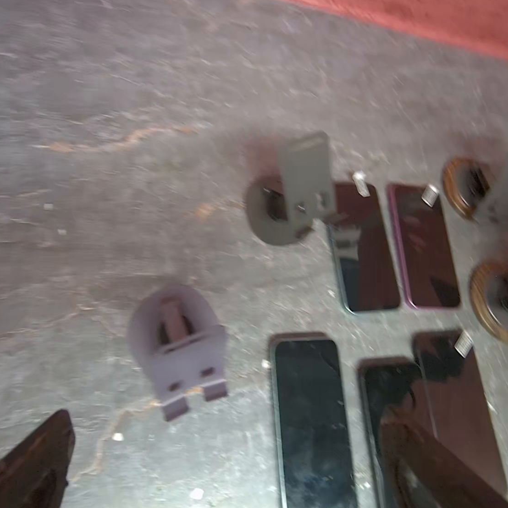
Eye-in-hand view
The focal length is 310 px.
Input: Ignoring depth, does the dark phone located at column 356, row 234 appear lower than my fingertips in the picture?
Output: No.
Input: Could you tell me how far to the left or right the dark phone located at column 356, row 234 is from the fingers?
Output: 15.6 cm right.
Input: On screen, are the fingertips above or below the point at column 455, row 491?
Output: Above.
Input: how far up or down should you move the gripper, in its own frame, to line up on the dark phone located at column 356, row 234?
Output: 6.1 cm down.
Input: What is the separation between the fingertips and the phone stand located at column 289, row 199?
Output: ~22.3 cm.
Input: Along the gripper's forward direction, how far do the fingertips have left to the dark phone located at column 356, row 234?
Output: ~26.8 cm.
